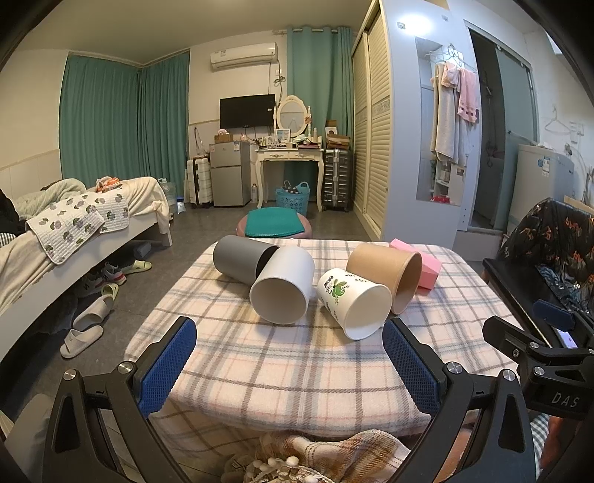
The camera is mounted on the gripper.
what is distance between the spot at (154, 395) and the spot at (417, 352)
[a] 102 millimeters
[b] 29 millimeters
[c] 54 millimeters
[a]
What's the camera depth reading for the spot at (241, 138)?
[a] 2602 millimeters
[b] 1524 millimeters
[a]
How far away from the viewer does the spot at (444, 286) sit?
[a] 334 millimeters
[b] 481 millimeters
[a]
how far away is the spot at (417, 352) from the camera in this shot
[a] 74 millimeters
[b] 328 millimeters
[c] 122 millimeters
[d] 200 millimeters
[a]
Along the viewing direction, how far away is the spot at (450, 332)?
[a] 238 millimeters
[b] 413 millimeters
[a]
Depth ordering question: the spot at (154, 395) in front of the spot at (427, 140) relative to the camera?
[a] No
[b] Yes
[b]
